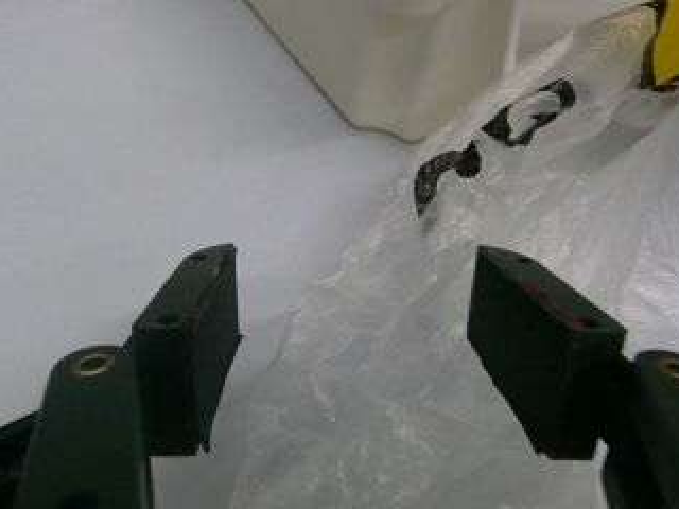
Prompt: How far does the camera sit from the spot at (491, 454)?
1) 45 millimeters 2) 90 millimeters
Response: 2) 90 millimeters

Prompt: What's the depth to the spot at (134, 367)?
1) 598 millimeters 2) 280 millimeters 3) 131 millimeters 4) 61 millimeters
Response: 4) 61 millimeters

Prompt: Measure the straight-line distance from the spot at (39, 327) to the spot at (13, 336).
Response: 6 millimeters

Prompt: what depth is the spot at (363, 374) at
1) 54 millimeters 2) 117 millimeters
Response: 2) 117 millimeters

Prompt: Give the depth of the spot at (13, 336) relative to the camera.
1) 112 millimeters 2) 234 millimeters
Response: 1) 112 millimeters

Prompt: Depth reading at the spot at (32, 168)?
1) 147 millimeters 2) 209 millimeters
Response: 1) 147 millimeters

